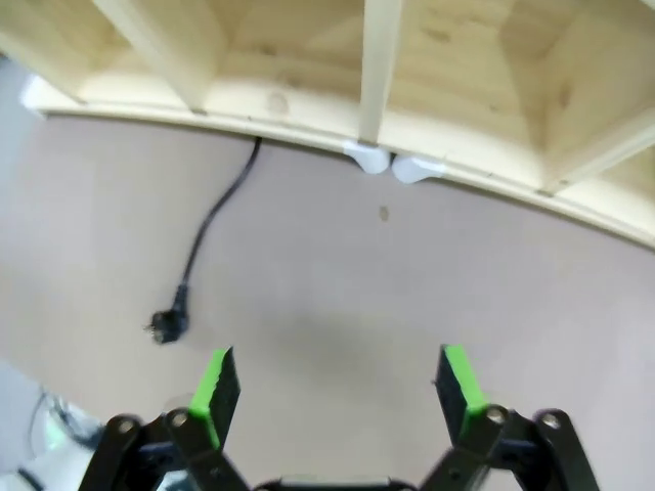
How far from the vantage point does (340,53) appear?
0.36m

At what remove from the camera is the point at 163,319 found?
36.7cm

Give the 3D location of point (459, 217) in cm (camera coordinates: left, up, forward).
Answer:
(-14.7, 4.0, 39.7)

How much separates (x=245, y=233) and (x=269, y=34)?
23.0 centimetres

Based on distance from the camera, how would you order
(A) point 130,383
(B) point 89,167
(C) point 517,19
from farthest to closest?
(B) point 89,167
(A) point 130,383
(C) point 517,19

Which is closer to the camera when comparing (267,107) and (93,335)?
(267,107)

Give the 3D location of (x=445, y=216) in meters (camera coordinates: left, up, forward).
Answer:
(-0.131, 0.041, 0.399)

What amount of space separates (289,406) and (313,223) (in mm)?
206

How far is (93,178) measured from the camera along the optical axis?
43.3 centimetres

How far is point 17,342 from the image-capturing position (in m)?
0.42

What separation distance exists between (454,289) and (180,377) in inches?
13.02

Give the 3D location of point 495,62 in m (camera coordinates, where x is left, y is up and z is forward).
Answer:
(-0.184, 0.209, 0.340)

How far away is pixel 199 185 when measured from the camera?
420mm

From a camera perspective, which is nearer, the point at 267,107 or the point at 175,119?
the point at 267,107

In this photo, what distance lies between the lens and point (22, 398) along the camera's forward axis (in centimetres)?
51.0

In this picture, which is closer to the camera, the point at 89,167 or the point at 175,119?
the point at 175,119

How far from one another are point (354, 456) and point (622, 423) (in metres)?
0.38

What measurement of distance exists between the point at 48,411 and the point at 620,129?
0.90 metres

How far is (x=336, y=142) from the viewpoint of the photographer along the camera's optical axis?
1.176 ft

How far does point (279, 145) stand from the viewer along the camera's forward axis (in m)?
0.42

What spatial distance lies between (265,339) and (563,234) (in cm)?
37.3

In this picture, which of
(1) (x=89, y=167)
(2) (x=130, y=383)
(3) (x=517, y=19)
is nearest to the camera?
(3) (x=517, y=19)

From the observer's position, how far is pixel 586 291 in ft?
1.24
